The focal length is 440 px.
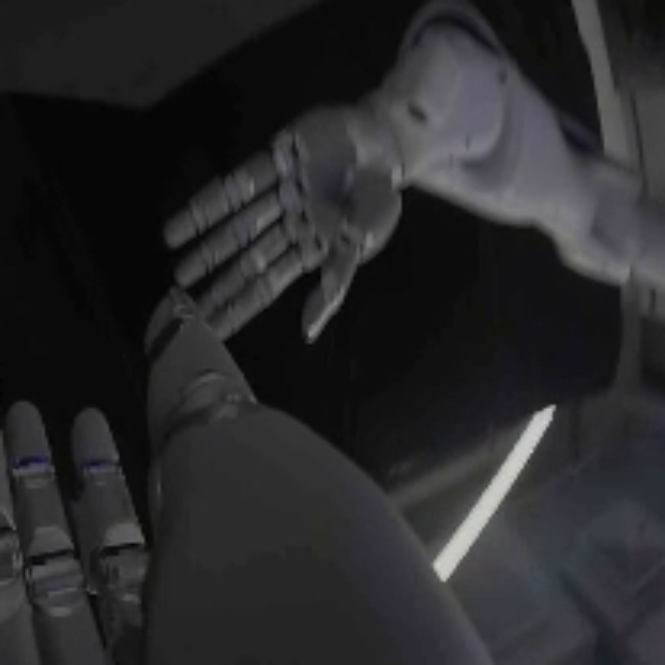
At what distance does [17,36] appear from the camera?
321mm

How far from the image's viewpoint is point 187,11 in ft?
1.645

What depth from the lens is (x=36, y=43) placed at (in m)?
0.355

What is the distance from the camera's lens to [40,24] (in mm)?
335
